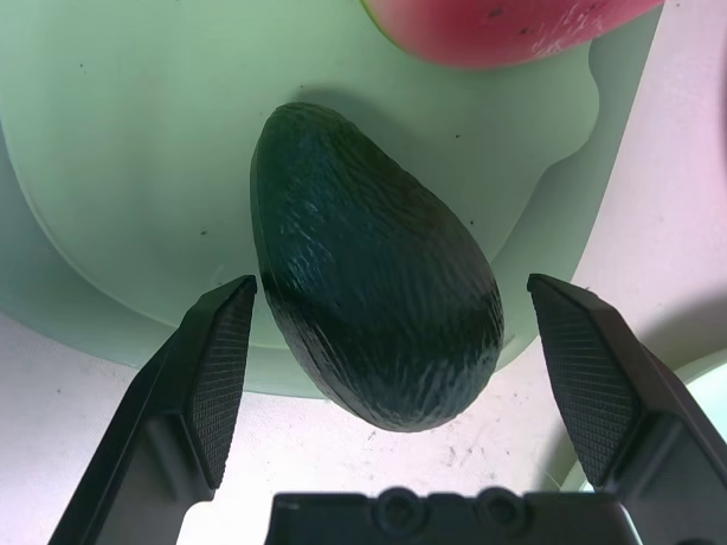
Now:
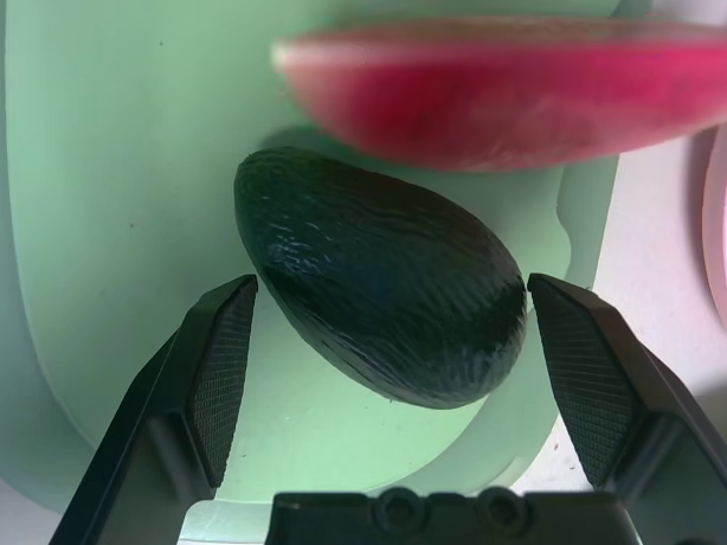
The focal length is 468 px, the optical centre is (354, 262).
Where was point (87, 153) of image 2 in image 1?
out of view
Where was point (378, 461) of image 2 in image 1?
hidden
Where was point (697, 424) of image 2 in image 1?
on the gripper
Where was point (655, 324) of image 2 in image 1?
[677, 212]
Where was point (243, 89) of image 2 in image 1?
out of view
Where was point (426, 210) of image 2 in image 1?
moved
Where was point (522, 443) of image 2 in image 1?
[521, 325]
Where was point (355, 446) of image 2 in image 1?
hidden
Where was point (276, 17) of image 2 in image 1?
out of view
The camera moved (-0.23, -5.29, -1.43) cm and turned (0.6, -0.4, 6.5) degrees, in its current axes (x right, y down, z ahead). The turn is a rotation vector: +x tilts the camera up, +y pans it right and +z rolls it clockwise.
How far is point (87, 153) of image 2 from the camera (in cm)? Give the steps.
Same point in image 1: out of view, so can't triangulate
Depth by eye: about 14.4 cm
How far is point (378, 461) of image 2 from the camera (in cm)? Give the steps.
Same point in image 1: hidden, so can't triangulate
Depth by eye: about 17.4 cm
